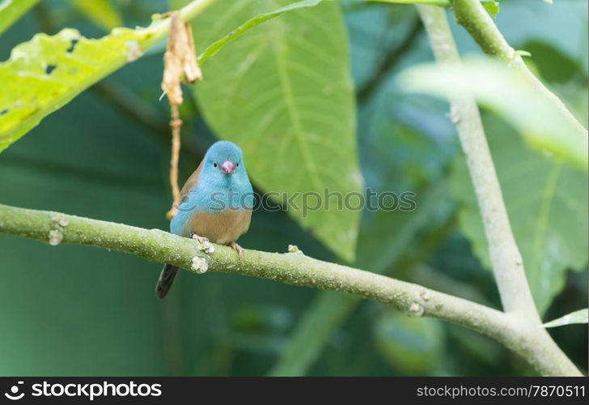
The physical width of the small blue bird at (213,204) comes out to 4.1 cm.
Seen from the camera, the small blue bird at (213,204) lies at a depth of 58.9 cm.
